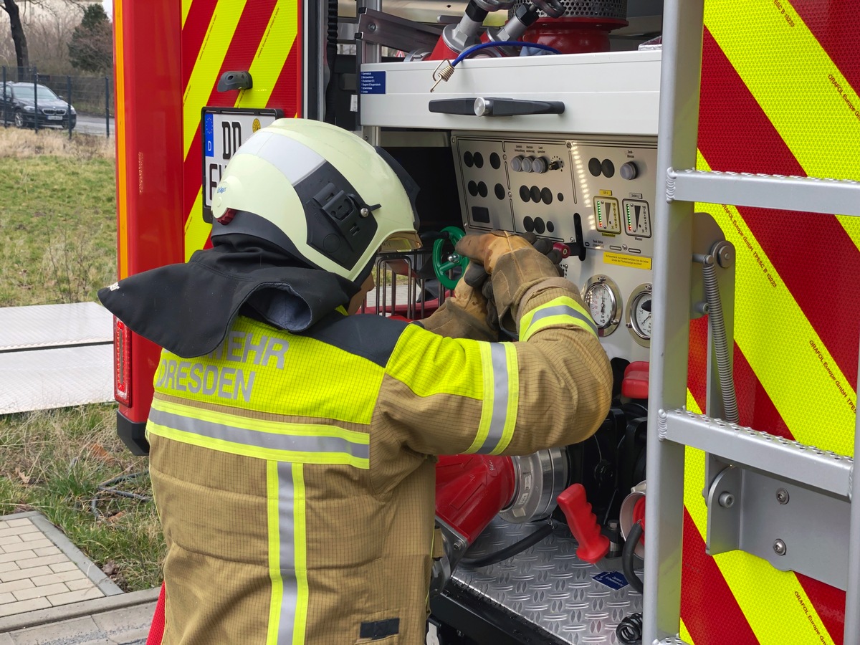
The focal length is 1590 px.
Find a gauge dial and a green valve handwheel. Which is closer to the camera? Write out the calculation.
Gauge dial: at (640, 314), depth ≈ 276.9 cm
Green valve handwheel: at (448, 256), depth ≈ 307.6 cm
Depths: 276.9 < 307.6
Answer: gauge dial
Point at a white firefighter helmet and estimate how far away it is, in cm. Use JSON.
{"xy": [318, 196], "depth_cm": 223.8}
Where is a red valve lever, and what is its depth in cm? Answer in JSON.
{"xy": [583, 524], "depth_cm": 265.8}
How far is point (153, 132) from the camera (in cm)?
320.9
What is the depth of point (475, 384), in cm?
218.2
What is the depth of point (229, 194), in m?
2.26
